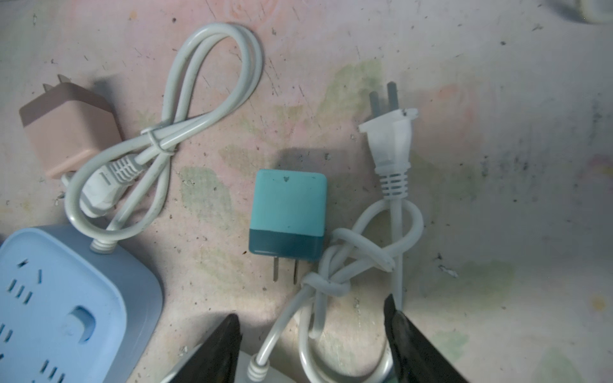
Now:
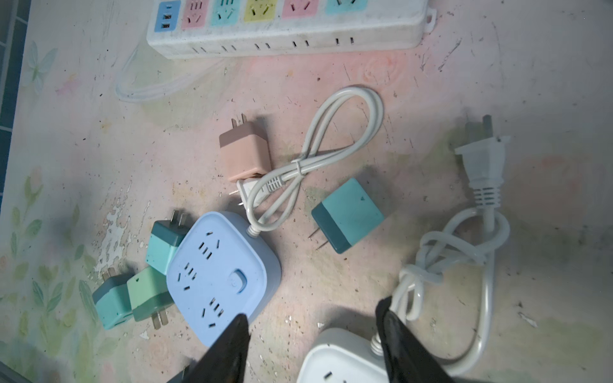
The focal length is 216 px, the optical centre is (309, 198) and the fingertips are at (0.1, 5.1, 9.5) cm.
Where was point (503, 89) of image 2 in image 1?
[391, 14]
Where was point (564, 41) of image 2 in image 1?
out of view
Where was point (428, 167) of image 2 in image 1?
[325, 117]
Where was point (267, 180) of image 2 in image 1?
[104, 164]
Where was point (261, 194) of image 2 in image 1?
[105, 188]
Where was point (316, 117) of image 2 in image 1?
[175, 70]
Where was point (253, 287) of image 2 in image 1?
[106, 326]
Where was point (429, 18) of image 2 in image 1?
out of view
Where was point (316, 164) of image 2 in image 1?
[181, 132]
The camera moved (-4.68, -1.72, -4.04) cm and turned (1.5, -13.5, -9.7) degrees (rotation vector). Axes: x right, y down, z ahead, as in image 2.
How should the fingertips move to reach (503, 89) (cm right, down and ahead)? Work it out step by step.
Match in image 1: (391, 14)
Lens distortion: small
With the camera's turn undone = (391, 14) rotated by (-1.5, 13.5, 9.7) degrees = (489, 20)
Shift in y = 20 - 89 = -69 px
Pixels from centre = 20 - 198 = -178 px
Depth = (focal length * move down - pixels from centre * move ahead) / shift = (216 * (-1.72) - (-178) * (-4.04)) / (-69) = (-371.52 - 719.12) / (-69) = -1090.64 / (-69) = 15.8 cm
Right of the camera: about 14.3 cm
Down from the camera: about -7.5 cm
Offset = (right, down, depth) - fingertips = (14.3, -7.5, 15.8) - (0.1, 5.1, 9.5) = (14.2, -12.6, 6.3) cm
Would the fingertips close on that exact spot? no
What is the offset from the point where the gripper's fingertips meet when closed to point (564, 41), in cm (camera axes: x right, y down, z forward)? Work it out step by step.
Match in image 1: out of view, so can't triangulate
Estimated depth: about 15.4 cm
Right of the camera: about 18.3 cm
Down from the camera: about -10.5 cm
Offset = (right, down, depth) - fingertips = (18.3, -10.5, 15.4) - (0.1, 5.1, 9.5) = (18.2, -15.6, 5.9) cm
Would the fingertips close on that exact spot? no
